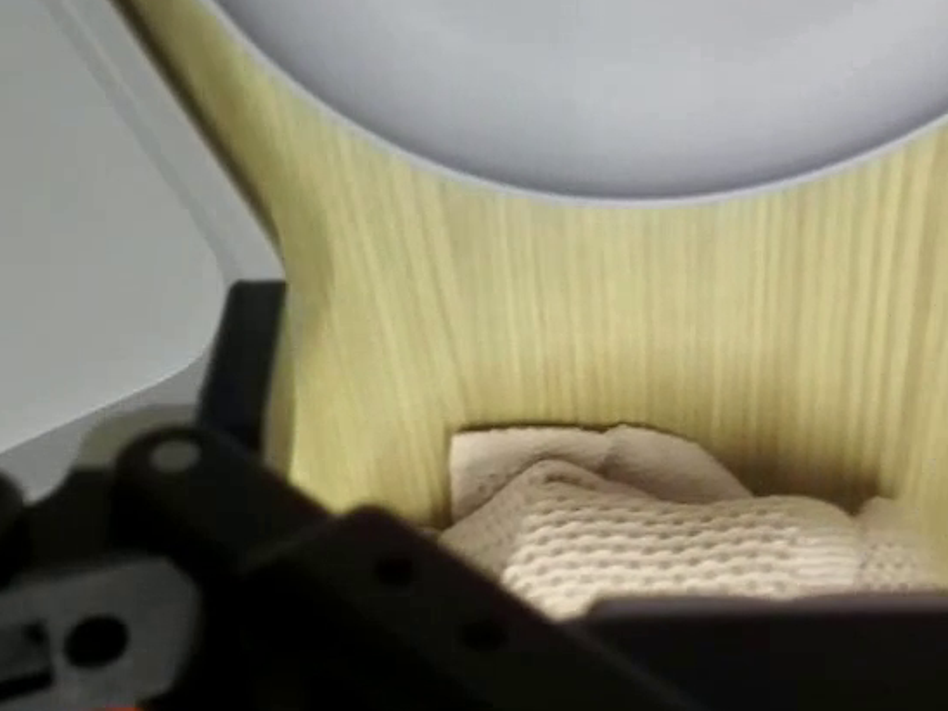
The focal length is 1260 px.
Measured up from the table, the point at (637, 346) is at 0.0 centimetres.
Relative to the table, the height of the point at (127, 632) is 22.2 centimetres.
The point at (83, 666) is 22.4 centimetres above the table.
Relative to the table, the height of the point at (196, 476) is 21.3 centimetres.
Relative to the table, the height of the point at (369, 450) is 0.0 centimetres.
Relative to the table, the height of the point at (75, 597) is 22.3 centimetres.
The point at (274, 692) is 23.1 centimetres above the table.
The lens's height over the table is 29.5 centimetres.
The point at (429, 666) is 24.2 centimetres above the table.
